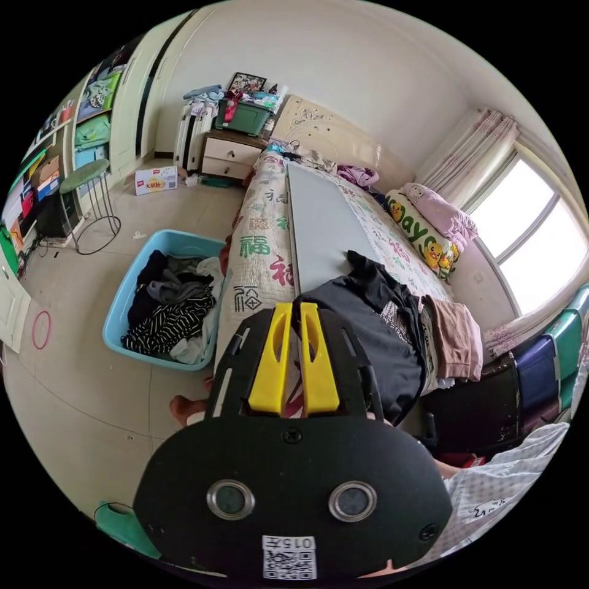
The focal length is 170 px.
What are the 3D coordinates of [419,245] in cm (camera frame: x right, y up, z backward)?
(103.1, 45.7, -118.1)

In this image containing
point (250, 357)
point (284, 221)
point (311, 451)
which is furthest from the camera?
point (284, 221)

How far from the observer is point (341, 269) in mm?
538

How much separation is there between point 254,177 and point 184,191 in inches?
32.29

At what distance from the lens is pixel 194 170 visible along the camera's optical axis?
3.857ft

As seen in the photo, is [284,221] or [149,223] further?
[149,223]

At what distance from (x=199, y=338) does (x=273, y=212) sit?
1.755 ft

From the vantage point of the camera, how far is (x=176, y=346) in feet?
1.598

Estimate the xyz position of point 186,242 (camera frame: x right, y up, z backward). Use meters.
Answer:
(-0.468, 0.247, -0.626)

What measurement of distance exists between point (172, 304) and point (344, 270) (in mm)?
616

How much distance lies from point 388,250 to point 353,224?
0.831 feet

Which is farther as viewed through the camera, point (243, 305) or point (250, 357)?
point (243, 305)

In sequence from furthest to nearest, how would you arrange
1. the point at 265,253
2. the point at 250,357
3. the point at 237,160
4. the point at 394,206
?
1. the point at 394,206
2. the point at 237,160
3. the point at 265,253
4. the point at 250,357

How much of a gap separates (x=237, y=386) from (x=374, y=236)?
102.8 cm

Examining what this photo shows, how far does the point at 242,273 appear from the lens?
404 millimetres

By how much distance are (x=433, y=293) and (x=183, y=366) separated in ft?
4.354

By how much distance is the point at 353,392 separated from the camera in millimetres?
64

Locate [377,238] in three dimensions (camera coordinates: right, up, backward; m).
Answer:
(0.459, 0.348, -0.880)

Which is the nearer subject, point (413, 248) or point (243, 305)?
point (243, 305)

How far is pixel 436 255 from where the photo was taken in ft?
3.510

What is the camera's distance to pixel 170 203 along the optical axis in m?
0.974

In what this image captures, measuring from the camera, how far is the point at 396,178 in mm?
1695

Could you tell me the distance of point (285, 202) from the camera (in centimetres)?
67.5
